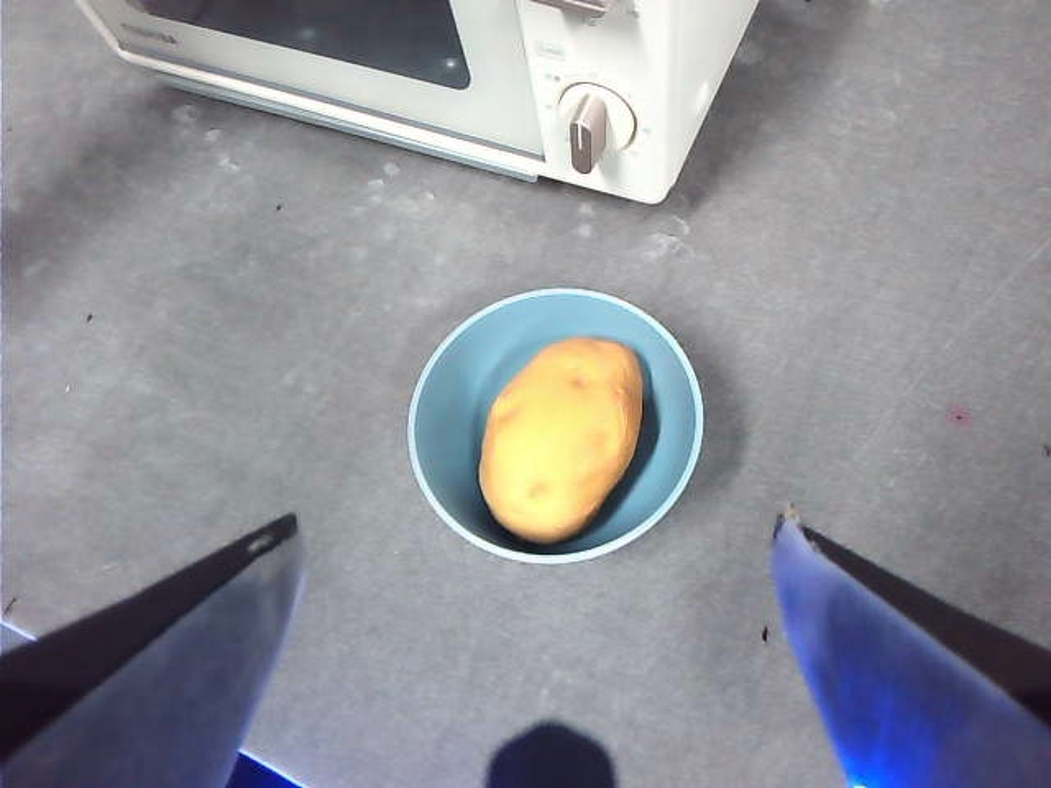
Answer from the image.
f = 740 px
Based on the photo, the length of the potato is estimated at 0.09 metres.
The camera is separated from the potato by 0.30 metres.
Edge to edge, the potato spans 0.06 metres.
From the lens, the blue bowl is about 0.33 metres away.
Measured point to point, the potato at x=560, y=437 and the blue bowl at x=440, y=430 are 0.06 metres apart.
